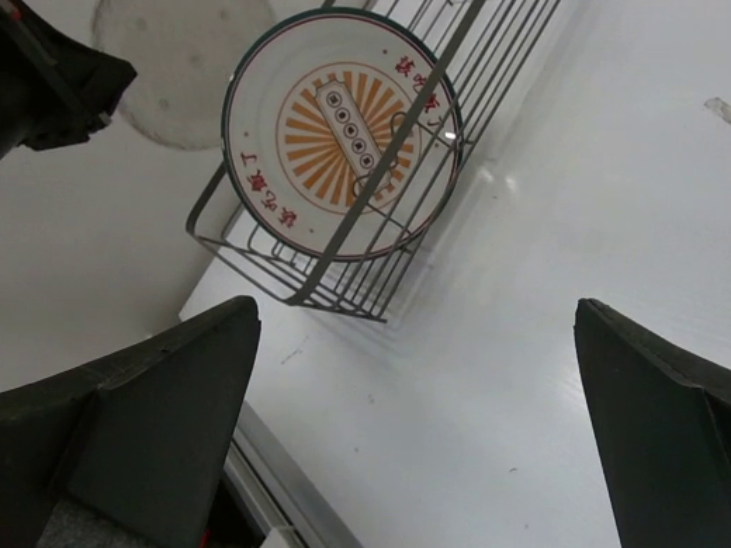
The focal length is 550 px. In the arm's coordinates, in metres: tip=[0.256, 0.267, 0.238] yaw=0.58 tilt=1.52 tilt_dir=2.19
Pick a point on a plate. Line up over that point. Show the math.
Plate: pixel (325, 87)
Going straight down, the gripper lands at: (681, 472)
Error right in the image ~ -0.157 m
Error up in the image ~ 0.281 m
Image right, in the arm's axes = (cos(yaw), sin(yaw)) = (cos(0.58), sin(0.58)) = (0.836, 0.548)
Image up, in the arm's axes = (-sin(yaw), cos(yaw)) = (-0.548, 0.836)
Move = error right * image right + error up * image up = -0.157 * (0.836, 0.548) + 0.281 * (-0.548, 0.836) = (-0.285, 0.149) m
Target = tip + move = (0.256, 0.267) + (-0.285, 0.149) = (-0.029, 0.416) m
Distance to move = sqrt((-0.285)**2 + 0.149**2) = 0.322 m
Lined up before the move (within 0.02 m)? 0.322 >= 0.02, so no
